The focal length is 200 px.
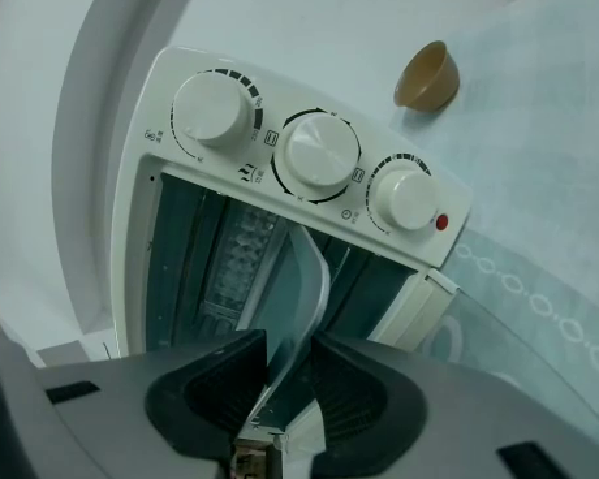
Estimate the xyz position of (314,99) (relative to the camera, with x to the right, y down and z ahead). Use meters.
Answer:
(0.009, -0.077, 0.094)

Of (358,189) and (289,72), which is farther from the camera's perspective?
(289,72)

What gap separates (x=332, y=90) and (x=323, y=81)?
0.099 ft

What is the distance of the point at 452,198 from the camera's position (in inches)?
4.93

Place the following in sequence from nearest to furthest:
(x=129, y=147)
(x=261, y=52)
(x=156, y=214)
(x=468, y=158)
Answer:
(x=129, y=147)
(x=156, y=214)
(x=468, y=158)
(x=261, y=52)

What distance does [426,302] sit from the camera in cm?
14.1

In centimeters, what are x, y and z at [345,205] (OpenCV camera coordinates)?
(2.8, -2.1, 11.7)

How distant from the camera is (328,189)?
0.367ft

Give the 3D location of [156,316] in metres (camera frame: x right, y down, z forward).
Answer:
(-0.149, 0.083, 0.172)

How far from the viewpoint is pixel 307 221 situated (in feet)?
0.398

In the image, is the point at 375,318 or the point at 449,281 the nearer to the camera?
the point at 449,281

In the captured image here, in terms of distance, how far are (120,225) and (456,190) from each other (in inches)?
9.34

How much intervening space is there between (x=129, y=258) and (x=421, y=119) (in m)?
0.387

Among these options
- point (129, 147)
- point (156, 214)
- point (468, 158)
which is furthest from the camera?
point (468, 158)

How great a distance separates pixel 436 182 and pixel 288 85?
11.5 centimetres

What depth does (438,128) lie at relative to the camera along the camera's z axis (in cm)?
21.0

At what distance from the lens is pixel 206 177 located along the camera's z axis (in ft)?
0.341

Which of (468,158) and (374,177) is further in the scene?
(468,158)

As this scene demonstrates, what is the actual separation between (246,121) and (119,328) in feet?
0.628

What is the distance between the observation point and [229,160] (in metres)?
0.100

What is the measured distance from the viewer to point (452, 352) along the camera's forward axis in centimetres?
12.4

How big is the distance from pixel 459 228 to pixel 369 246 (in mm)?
81

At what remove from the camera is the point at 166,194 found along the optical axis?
0.394ft
